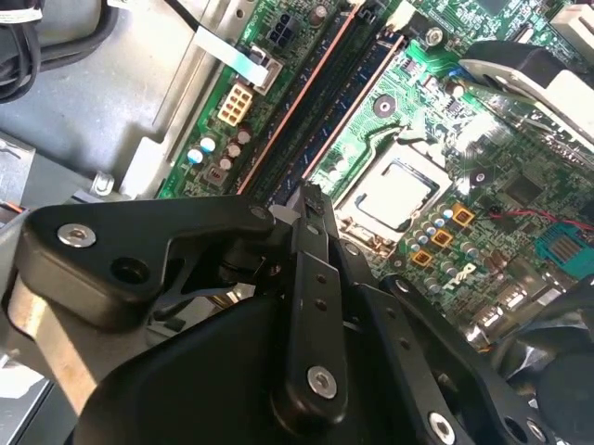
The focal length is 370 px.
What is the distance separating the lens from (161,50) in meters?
0.193

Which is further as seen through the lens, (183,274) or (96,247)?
(183,274)

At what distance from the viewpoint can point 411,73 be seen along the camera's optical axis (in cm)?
18.8

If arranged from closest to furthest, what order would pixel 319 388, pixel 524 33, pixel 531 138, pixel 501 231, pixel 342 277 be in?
1. pixel 319 388
2. pixel 342 277
3. pixel 524 33
4. pixel 531 138
5. pixel 501 231

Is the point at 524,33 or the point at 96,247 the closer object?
the point at 96,247

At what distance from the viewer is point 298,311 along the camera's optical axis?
3.03 inches

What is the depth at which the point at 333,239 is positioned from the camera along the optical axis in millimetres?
127

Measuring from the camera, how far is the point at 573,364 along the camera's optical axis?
182 mm

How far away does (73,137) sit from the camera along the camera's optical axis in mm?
214

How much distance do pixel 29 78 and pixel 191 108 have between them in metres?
0.076

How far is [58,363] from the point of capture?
0.064m

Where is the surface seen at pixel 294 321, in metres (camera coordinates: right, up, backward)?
(0.000, -0.020, -0.074)

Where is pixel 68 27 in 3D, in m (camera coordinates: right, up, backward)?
(-0.115, 0.098, -0.184)

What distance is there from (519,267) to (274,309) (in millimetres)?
229

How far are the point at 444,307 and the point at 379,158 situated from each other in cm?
13.3

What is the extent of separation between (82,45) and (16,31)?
0.088 ft

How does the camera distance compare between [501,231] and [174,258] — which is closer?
[174,258]

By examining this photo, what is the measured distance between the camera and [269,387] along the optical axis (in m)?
0.065

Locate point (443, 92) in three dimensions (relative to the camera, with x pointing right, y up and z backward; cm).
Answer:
(7.8, 6.9, -19.3)

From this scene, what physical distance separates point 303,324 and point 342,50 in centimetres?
14.3

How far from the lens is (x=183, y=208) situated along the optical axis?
0.095 meters

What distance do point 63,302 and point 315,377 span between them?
4.7cm

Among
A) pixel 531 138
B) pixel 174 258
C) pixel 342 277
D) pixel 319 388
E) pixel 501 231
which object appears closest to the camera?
pixel 319 388
